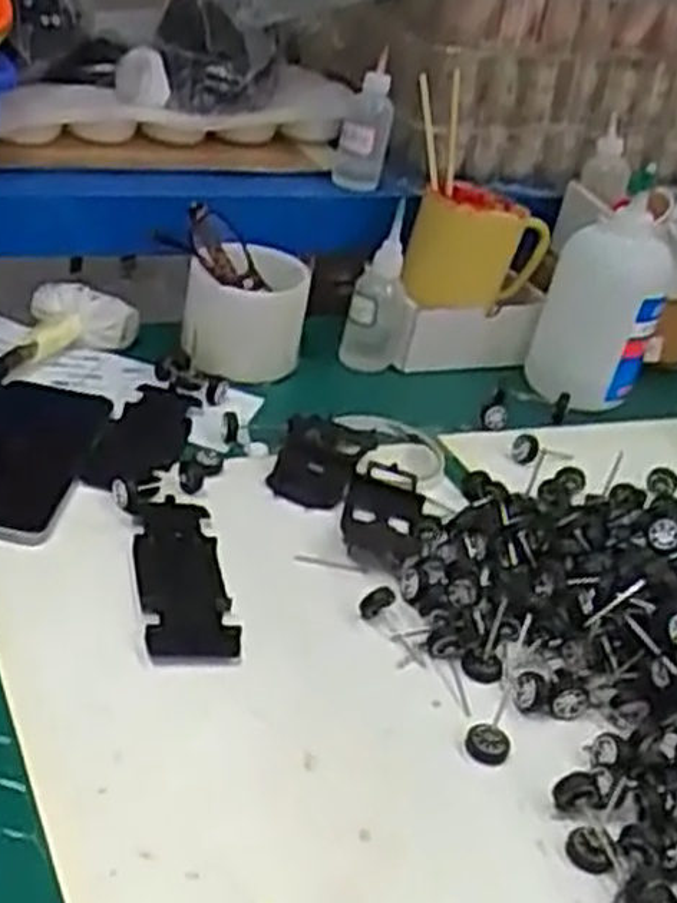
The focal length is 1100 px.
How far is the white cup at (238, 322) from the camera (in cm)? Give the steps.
Endpoints: (251, 244), (251, 384)
Real span ~ 10.4 cm
Span in pixels = 384 - 244 = 140 px
Depth = focal length * real span / span in pixels = 1100 * 10.4 / 140 = 81.7 cm
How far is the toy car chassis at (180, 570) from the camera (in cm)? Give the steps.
Endpoints: (172, 499), (197, 661)
Real span ~ 8.8 cm
Span in pixels = sqrt((197 - 172)**2 + (661 - 499)**2) = 164 px
Depth = focal length * real span / span in pixels = 1100 * 8.8 / 164 = 59.0 cm
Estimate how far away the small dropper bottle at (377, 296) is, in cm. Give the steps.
Endpoints: (406, 198), (363, 372)
Real span ~ 13.6 cm
Span in pixels = sqrt((406 - 363)**2 + (372 - 198)**2) = 179 px
Depth = focal length * real span / span in pixels = 1100 * 13.6 / 179 = 83.6 cm
